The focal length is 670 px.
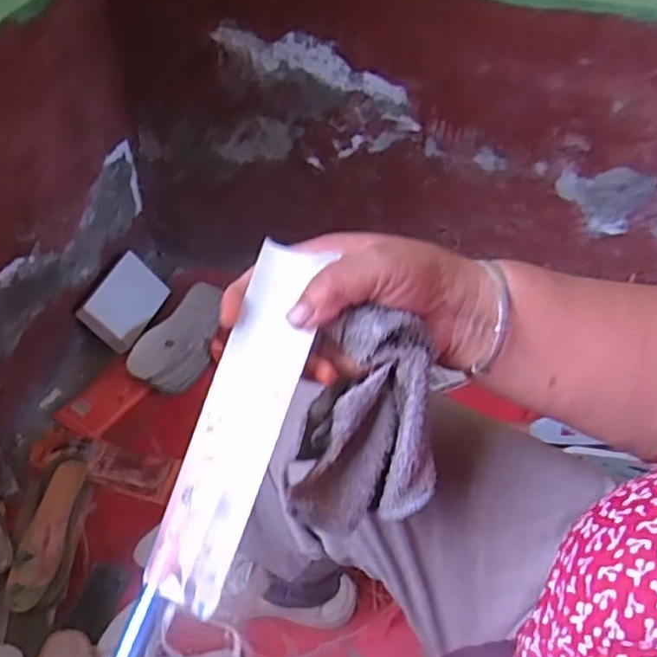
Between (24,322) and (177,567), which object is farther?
(24,322)

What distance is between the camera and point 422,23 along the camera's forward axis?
0.879 m

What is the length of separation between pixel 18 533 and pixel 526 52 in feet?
2.906

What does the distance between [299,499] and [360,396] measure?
0.273 feet

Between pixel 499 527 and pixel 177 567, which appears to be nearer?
pixel 177 567

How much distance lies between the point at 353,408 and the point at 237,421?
0.063 meters

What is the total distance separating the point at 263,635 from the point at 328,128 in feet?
2.312

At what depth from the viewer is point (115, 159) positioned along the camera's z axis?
44.00 inches

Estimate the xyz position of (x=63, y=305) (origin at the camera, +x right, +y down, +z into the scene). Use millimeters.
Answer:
(-442, -38, 1088)

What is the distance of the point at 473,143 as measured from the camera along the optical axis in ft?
3.162

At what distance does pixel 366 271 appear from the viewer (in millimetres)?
345

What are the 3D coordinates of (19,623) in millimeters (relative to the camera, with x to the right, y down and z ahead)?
(-385, 368, 761)

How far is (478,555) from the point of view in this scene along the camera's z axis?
0.455 m

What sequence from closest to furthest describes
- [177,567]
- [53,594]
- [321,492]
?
[177,567]
[321,492]
[53,594]

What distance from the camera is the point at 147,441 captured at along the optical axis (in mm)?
983

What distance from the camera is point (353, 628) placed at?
0.809 metres

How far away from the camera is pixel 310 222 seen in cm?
112.5

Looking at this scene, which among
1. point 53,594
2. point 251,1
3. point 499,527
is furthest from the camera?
point 251,1

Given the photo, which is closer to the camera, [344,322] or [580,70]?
[344,322]

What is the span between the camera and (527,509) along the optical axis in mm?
459

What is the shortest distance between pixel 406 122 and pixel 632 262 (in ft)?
1.201

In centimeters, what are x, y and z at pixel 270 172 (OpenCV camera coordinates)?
(-9.6, -24.0, 109.6)

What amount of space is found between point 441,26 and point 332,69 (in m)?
0.152
